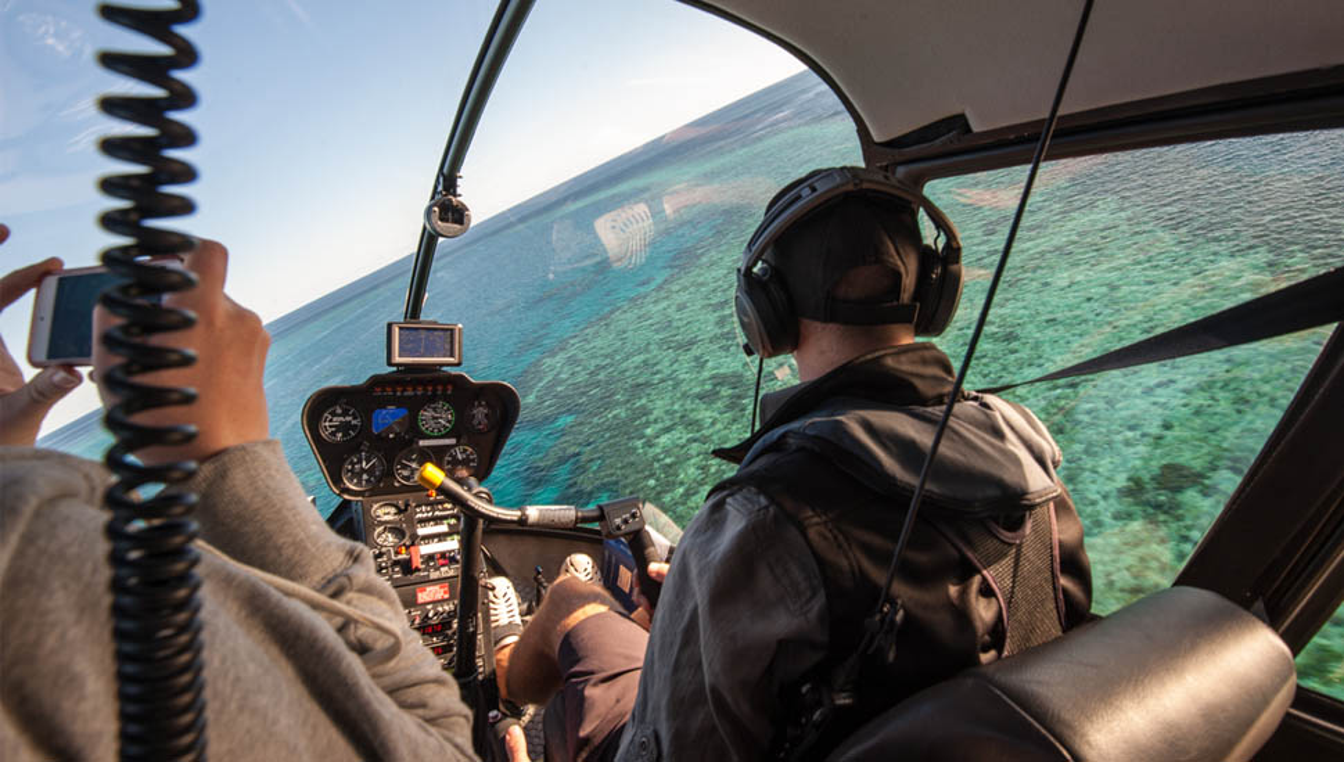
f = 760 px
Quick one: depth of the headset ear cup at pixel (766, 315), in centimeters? ~71.7 cm
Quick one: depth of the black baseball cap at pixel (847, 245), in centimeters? ~67.4 cm
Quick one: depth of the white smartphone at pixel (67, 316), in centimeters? ~38.4 cm
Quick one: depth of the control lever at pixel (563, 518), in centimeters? ~104.8 cm
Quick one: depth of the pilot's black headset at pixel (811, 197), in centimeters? ~67.1 cm
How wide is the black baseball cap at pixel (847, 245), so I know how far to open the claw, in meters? ~0.148 m
